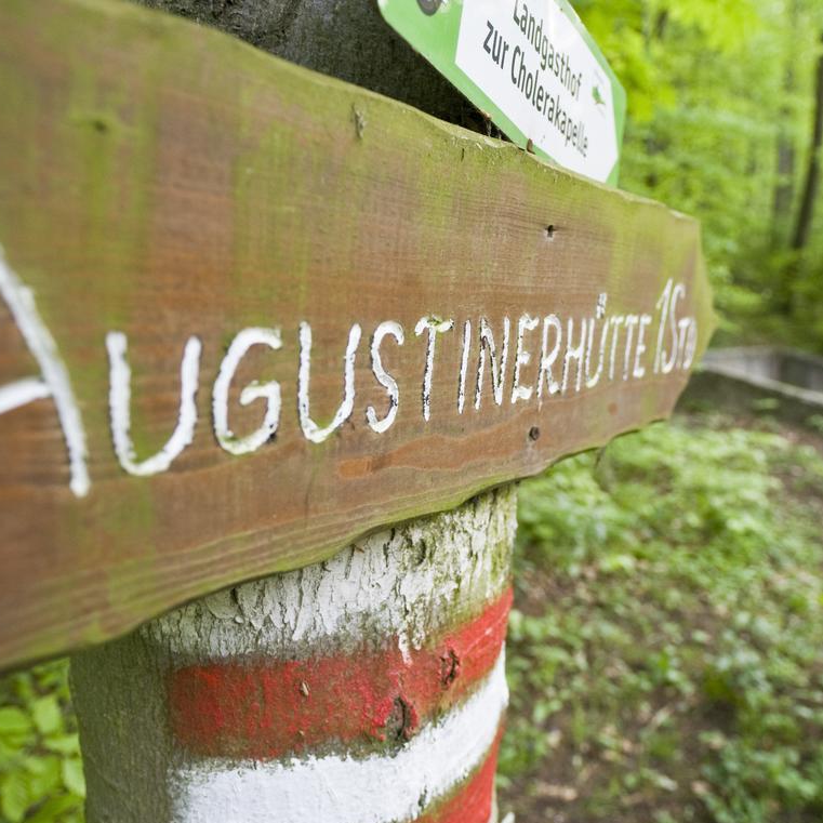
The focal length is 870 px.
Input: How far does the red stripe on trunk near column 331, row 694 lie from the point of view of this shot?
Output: 420 millimetres from the camera.
